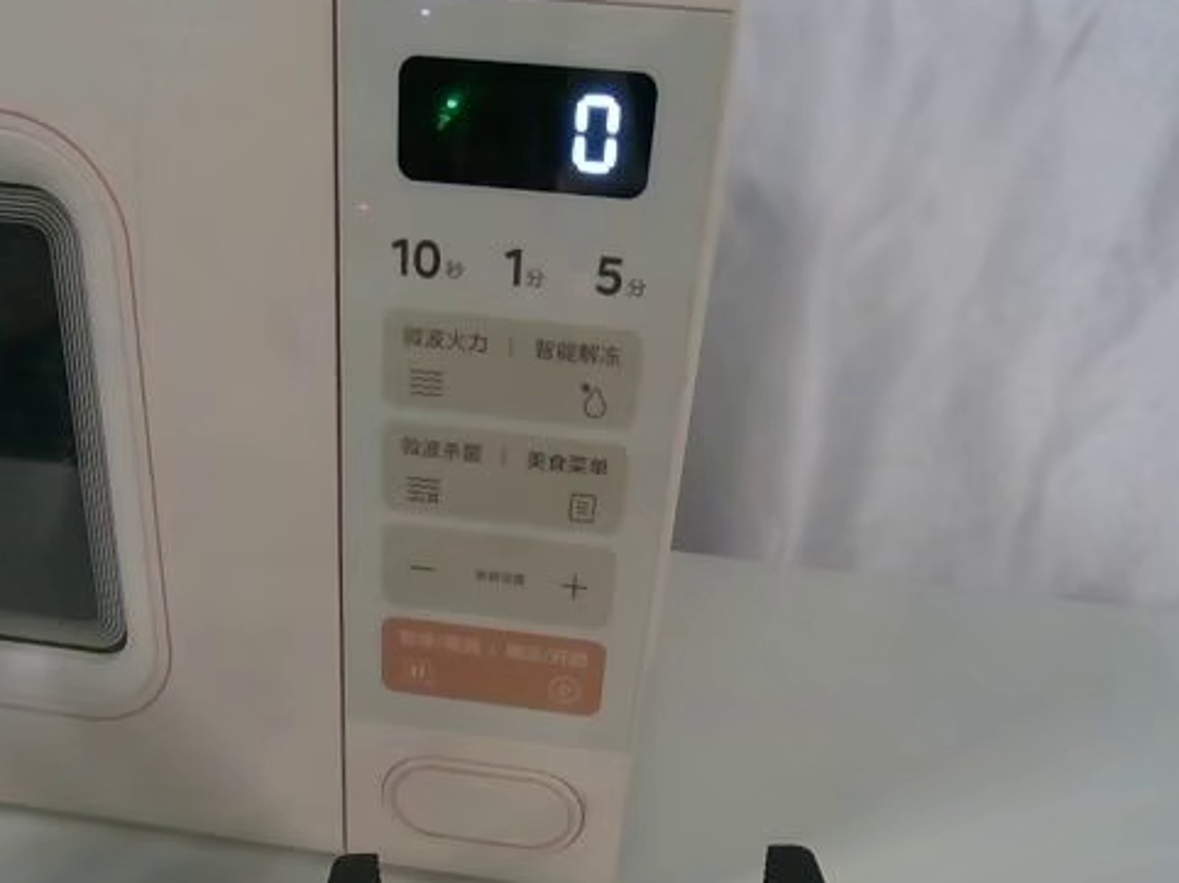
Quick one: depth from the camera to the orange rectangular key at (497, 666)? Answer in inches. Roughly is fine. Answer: 10
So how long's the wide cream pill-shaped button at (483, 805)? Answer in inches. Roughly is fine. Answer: 2
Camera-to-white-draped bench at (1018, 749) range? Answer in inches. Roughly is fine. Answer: 15
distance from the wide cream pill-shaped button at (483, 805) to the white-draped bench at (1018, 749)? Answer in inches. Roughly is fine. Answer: 10
